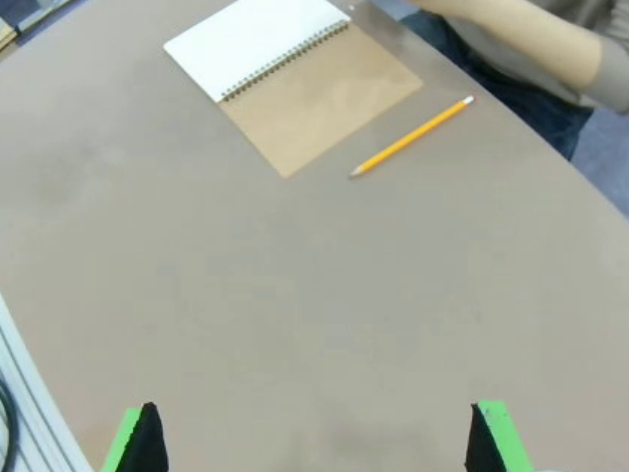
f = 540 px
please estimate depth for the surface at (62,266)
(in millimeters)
The surface at (62,266) lies at roughly 566 millimeters from the camera.
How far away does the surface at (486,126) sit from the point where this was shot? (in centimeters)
The range from the camera to the surface at (486,126) is 59.2 centimeters.
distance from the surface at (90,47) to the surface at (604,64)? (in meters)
In the real scene, the surface at (90,47) and the surface at (604,64) are separated by 0.680 meters, point to point.
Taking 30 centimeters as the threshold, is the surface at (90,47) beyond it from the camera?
yep
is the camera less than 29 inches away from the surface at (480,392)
yep
